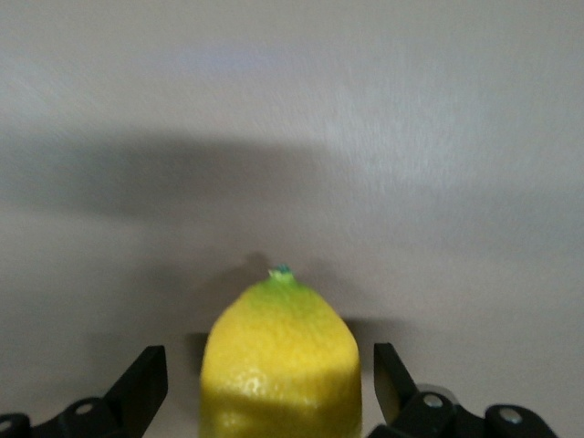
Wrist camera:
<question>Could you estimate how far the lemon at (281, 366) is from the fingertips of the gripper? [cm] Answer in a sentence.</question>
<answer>From the end effector fingertips to the lemon at (281, 366) it is 5.8 cm.</answer>
